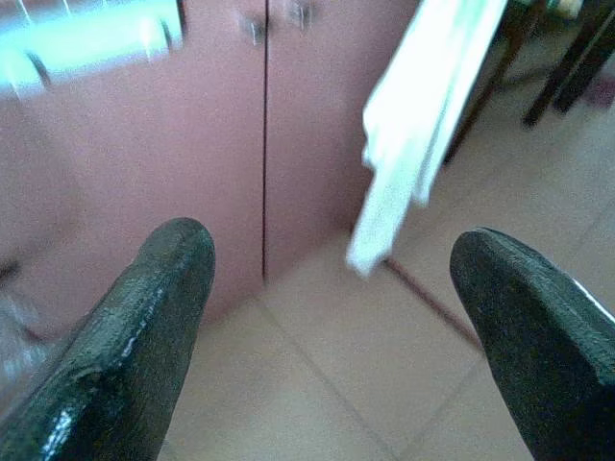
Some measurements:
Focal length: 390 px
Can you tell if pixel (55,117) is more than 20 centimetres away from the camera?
Yes.

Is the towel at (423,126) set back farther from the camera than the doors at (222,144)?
Yes.

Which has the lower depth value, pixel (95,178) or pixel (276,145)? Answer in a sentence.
I'd say pixel (95,178).

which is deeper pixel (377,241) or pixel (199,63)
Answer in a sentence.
The farther one is pixel (377,241).

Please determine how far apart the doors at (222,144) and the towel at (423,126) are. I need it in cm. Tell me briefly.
Approximately 27.6 centimetres.

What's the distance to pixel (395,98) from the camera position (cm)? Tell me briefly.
Estimated at 52.2 centimetres.

